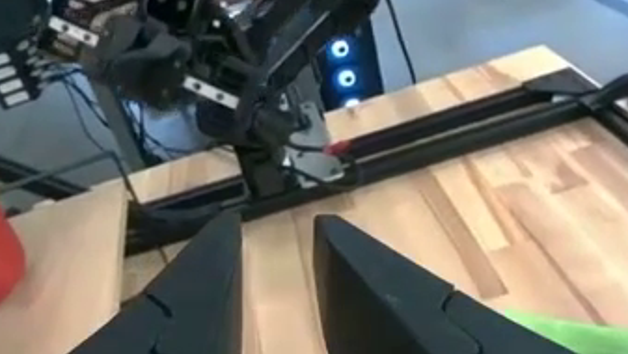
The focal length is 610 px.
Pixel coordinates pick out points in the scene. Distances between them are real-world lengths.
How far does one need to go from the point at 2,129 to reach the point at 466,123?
2.664 meters

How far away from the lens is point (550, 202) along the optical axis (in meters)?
0.623

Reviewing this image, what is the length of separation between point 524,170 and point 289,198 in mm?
252

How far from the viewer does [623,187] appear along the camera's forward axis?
0.617 metres

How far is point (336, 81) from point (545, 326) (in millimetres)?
1765

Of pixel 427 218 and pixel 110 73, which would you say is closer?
pixel 110 73

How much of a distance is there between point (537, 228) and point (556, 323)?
12.7cm

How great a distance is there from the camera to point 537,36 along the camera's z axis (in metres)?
2.801

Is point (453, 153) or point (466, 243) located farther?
point (453, 153)

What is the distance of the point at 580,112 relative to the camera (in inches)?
28.06

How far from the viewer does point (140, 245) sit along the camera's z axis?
710 mm

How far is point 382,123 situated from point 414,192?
0.154m

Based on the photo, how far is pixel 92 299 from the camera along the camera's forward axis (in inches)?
17.20

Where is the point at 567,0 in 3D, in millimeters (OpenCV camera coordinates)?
(1196, -845, 3011)

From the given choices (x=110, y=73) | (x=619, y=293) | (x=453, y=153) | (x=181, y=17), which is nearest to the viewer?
(x=110, y=73)

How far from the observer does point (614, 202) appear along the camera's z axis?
0.603m

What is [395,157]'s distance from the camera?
722 millimetres

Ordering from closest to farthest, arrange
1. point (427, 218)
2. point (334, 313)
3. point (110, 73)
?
point (334, 313) → point (110, 73) → point (427, 218)

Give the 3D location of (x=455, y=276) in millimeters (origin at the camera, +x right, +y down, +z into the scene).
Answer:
(125, 89, 576)

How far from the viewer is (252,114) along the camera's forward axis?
0.568 meters

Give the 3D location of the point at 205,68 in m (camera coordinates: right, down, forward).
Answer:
(-0.092, -0.093, 0.503)

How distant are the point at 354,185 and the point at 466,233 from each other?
14.5 centimetres

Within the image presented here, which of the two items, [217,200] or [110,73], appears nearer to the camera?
[110,73]
